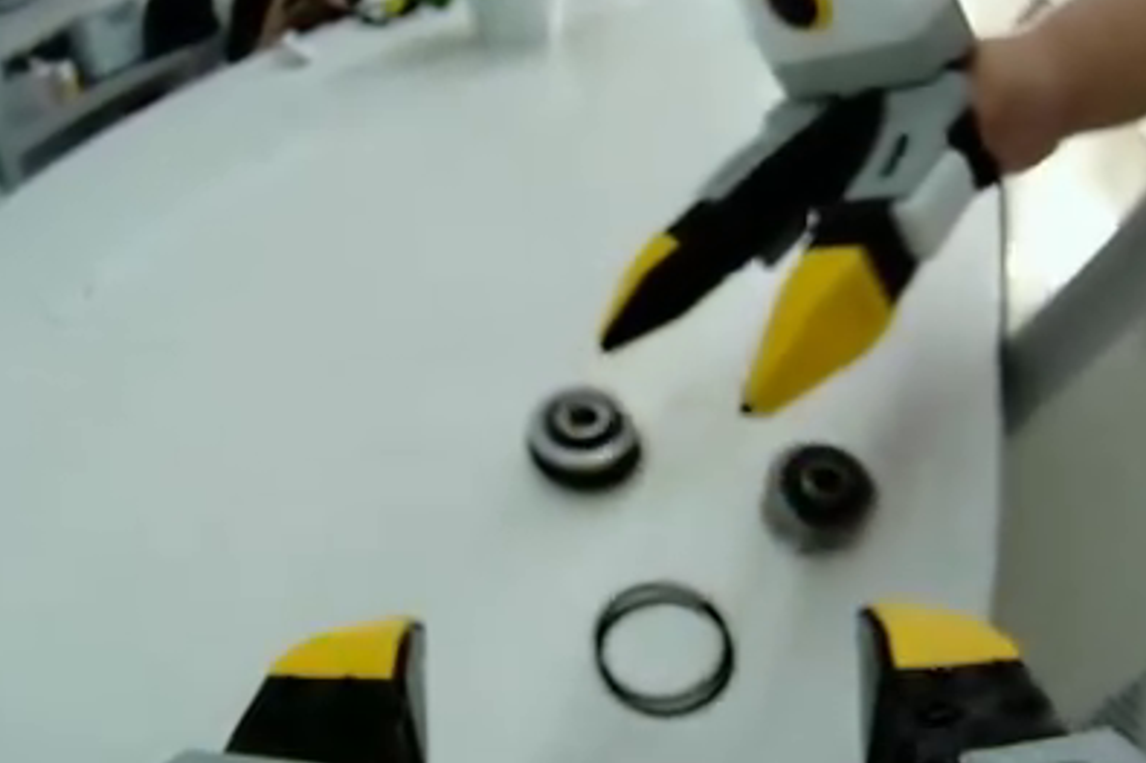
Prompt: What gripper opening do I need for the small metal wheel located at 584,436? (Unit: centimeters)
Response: Close to 4.0 cm.

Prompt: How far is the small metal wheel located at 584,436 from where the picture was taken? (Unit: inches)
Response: 8.8 in.

